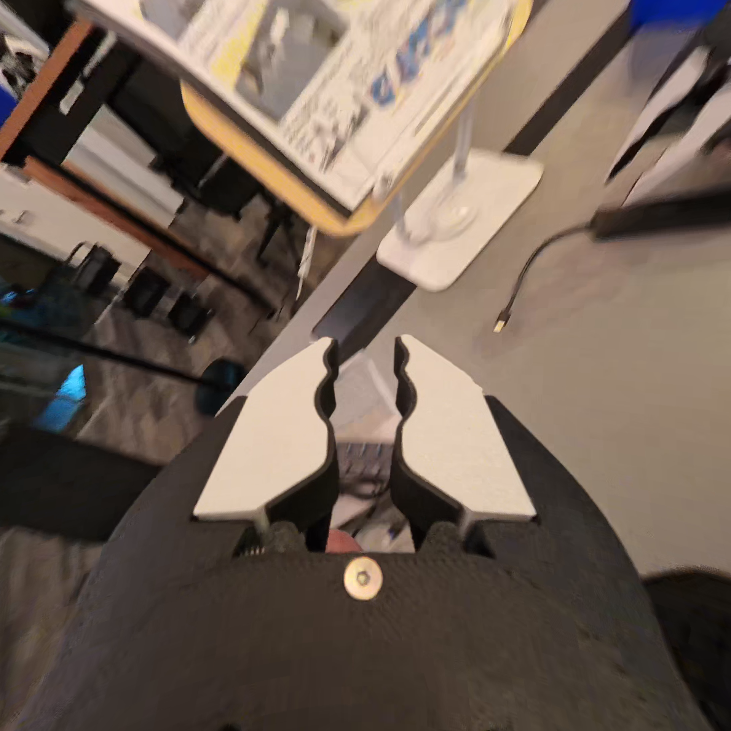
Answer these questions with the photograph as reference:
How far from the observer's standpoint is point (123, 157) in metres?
2.76

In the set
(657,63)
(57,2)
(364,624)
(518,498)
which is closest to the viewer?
(364,624)

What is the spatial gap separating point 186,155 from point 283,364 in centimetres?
212.7

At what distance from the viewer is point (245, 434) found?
0.262ft

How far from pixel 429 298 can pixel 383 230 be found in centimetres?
18.2

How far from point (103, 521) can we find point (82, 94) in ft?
4.37

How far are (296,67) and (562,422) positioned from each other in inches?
17.67

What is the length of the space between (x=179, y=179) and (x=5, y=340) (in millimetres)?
3198

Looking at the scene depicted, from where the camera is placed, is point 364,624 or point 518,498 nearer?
point 364,624

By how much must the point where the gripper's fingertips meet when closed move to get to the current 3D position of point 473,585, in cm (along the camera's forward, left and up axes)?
(-9.4, -1.6, -4.5)

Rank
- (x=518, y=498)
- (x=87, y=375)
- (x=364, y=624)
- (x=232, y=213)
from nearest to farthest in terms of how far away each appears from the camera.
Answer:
(x=364, y=624) → (x=518, y=498) → (x=232, y=213) → (x=87, y=375)

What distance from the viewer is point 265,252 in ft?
7.18

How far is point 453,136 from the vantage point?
538 millimetres

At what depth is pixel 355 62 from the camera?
12.15 inches

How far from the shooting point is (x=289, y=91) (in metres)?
0.31

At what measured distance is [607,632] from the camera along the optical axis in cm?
4.6

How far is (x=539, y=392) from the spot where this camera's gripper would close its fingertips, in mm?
278

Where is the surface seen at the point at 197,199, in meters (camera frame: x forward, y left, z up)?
(1.643, 0.903, 0.891)

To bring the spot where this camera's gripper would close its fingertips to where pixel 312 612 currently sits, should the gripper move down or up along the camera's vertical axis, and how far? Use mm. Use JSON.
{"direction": "down", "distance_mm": 47}

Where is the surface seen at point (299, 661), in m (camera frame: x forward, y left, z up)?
(0.041, 0.009, -0.039)

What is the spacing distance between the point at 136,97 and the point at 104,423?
2.35 meters

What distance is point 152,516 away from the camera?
0.06 m

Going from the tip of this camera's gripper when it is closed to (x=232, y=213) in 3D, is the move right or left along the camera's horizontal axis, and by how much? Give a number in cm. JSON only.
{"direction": "left", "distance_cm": 67.2}

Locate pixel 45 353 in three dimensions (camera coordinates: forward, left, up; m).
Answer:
(3.399, 3.546, 0.133)

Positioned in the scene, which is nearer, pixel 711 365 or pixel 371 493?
pixel 711 365

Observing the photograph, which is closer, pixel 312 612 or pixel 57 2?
pixel 312 612

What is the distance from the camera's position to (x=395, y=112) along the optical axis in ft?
1.04
